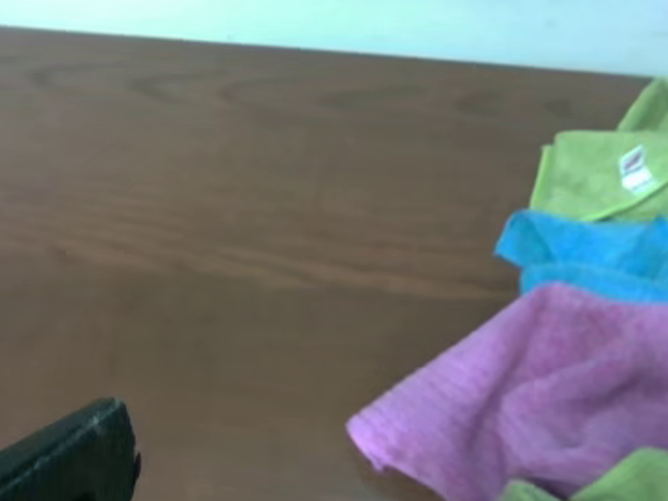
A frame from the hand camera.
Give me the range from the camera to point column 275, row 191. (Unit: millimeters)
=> 496 millimeters
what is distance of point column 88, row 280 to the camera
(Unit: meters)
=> 0.436 meters
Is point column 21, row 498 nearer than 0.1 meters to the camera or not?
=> Yes
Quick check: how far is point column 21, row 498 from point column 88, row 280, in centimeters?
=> 38.3 centimeters
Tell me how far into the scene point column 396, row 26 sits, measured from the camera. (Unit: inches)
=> 25.5 inches
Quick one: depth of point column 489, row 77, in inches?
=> 24.1 inches
